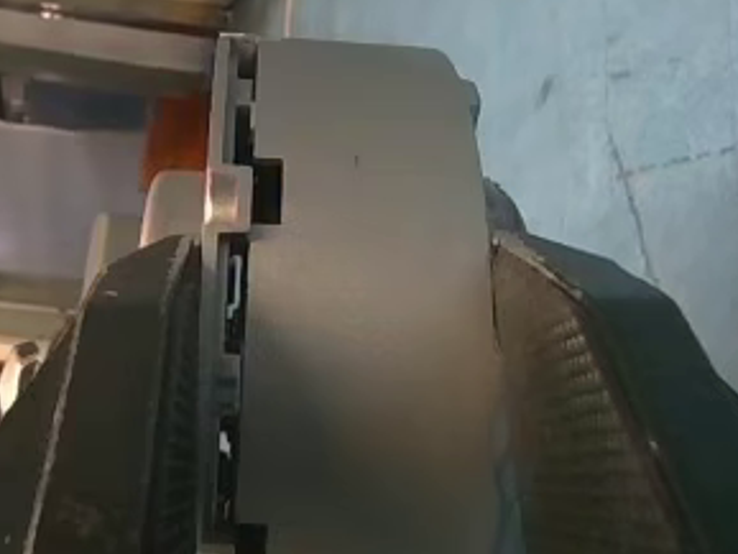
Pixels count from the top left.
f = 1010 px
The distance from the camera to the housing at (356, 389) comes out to 94 mm.
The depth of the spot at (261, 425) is 93 mm.
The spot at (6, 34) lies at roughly 966 mm from the camera.
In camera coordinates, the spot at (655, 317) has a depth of 81 mm.
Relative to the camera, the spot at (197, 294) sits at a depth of 94 mm.
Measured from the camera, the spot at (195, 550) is 90 mm away.
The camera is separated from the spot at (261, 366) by 93 mm.
